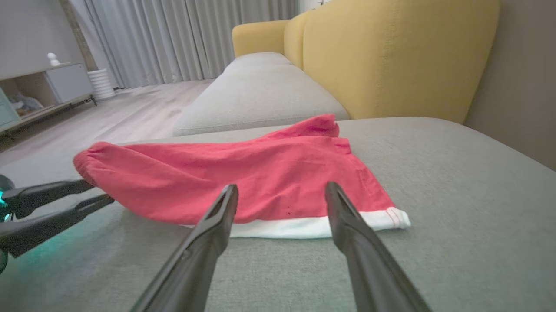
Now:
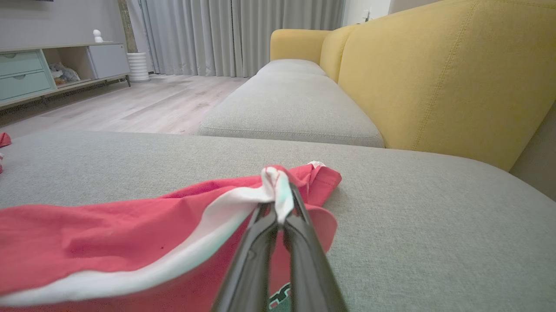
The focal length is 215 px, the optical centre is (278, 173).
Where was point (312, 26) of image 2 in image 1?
[271, 17]
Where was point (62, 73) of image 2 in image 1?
[23, 103]
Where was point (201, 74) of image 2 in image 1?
[168, 82]
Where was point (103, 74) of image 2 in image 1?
[66, 97]
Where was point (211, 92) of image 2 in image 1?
[182, 98]
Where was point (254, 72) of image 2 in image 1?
[221, 71]
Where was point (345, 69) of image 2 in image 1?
[308, 54]
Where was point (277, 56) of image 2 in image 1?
[241, 52]
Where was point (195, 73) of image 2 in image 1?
[162, 81]
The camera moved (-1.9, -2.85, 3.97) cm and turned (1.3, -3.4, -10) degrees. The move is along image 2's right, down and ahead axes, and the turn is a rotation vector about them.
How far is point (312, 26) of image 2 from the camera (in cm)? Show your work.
Match in image 1: (271, 17)
Lens distortion: small
With the camera's turn undone = (271, 17) rotated by (-1.3, 3.4, 10) degrees = (310, 26)
Shift in x = 310 − 312 = -2 px, too small to triangulate
Depth by eye ≈ 312.2 cm
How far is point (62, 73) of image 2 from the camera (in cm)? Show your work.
Match in image 1: (23, 103)
Lens distortion: too large to triangulate
Depth by eye ≈ 195.8 cm
